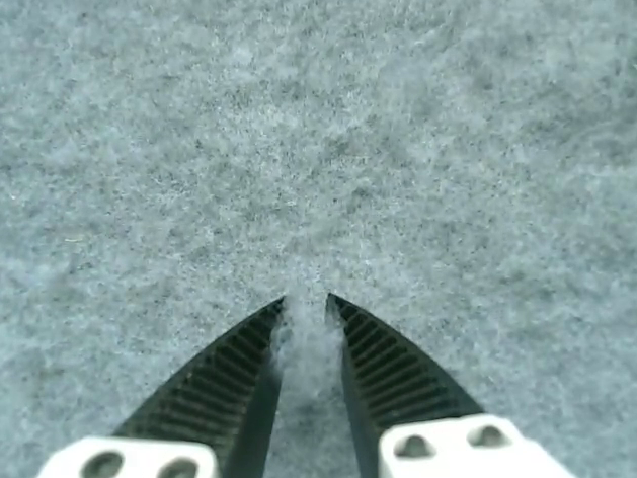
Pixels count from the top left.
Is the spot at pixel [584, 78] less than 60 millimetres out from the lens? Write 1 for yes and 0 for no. 0
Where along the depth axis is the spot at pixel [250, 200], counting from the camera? about 141 millimetres
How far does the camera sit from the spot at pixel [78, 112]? about 148 millimetres
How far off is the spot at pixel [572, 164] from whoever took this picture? about 134 millimetres
